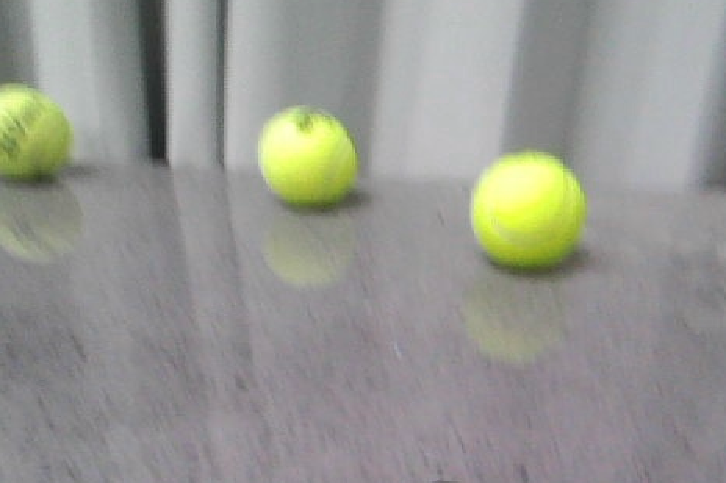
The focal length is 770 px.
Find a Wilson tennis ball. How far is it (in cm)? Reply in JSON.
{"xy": [529, 205], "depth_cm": 42.8}
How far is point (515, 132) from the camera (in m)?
0.63
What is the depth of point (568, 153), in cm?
65.2
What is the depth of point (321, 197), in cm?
54.0
